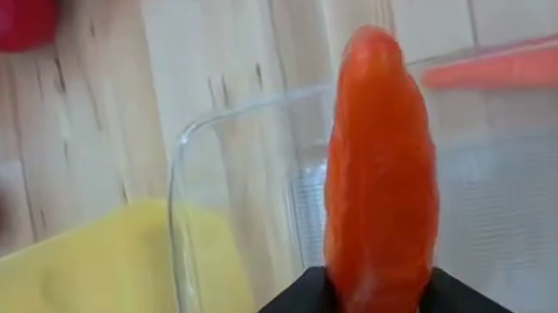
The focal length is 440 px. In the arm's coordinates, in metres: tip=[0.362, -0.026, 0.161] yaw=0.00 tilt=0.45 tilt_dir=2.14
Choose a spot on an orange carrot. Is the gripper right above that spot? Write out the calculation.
Orange carrot: pixel (380, 194)
Spot straight below the gripper: (374, 289)
Offset right in the image ~ 0.005 m
Offset up in the image ~ 0.022 m
Image right, in the arm's axes = (cos(yaw), sin(yaw)) = (cos(0.00), sin(0.00)) = (1.000, 0.000)
Image up, in the arm's axes = (-sin(yaw), cos(yaw)) = (0.000, 1.000)
Move = offset right * image right + offset up * image up = 0.005 * (1.000, 0.000) + 0.022 * (0.000, 1.000) = (0.005, 0.022) m
Goal = tip + move = (0.362, -0.026) + (0.005, 0.022) = (0.367, -0.004) m
Length of the move = sqrt(0.005**2 + 0.022**2) = 0.023 m
Lined up (within 0.02 m)? 0.023 >= 0.02, so no
